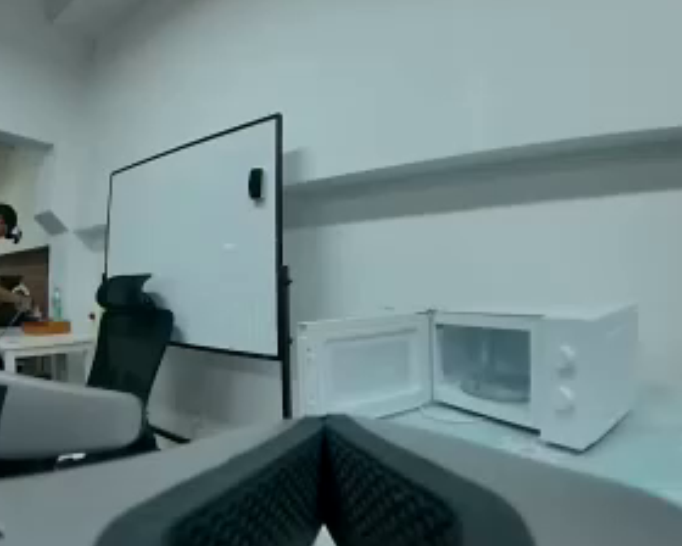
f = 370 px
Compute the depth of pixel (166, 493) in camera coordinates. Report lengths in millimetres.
about 68 millimetres

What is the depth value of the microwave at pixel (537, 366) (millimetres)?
about 707 millimetres

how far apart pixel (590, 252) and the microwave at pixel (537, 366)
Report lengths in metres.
about 0.608 metres

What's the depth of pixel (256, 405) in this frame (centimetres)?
about 169.9 centimetres

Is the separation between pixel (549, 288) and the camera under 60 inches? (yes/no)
yes

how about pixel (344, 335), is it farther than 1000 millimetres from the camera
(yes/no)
no

